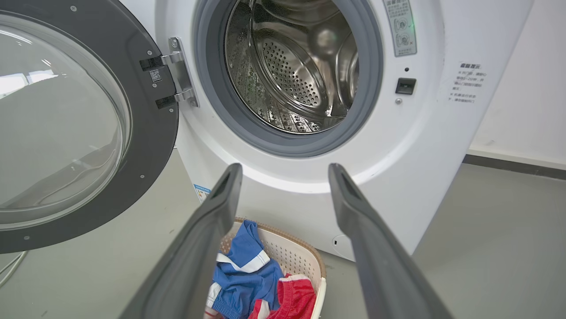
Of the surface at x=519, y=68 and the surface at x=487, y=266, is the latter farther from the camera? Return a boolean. False
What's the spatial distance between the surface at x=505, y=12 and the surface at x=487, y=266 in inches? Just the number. 24.9
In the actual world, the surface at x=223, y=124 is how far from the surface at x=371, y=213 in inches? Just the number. 17.9
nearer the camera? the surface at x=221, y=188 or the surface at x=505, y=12 surface at x=221, y=188
